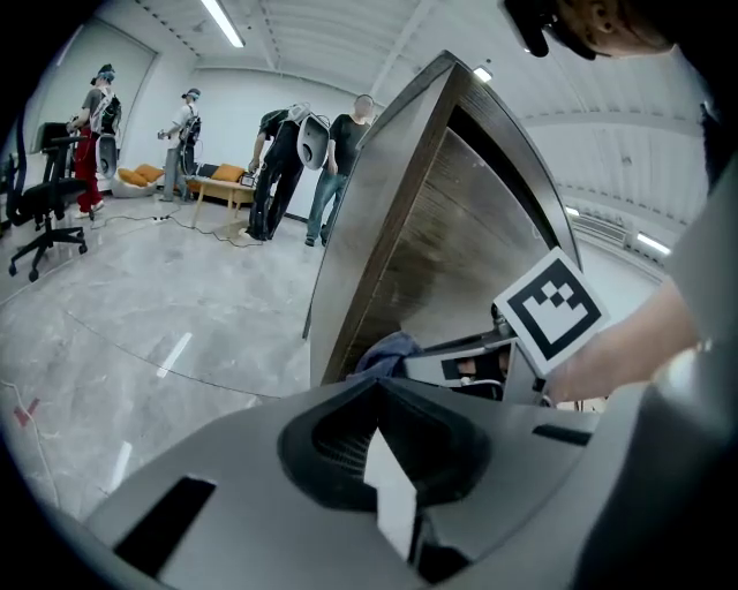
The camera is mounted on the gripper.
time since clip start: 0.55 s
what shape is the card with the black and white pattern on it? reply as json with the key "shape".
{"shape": "square"}
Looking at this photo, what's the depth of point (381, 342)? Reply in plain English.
Its depth is about 21.9 centimetres.
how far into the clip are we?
we're 0.55 s into the clip.
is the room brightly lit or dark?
brightly lit
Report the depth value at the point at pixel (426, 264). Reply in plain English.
The camera is 18.7 centimetres from the point at pixel (426, 264).
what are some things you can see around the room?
there's an office chair, a few people, a low wooden table, some orange cushions and a big wooden piece of furniture.
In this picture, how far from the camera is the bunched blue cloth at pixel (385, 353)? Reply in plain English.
I'd estimate 19.9 centimetres.
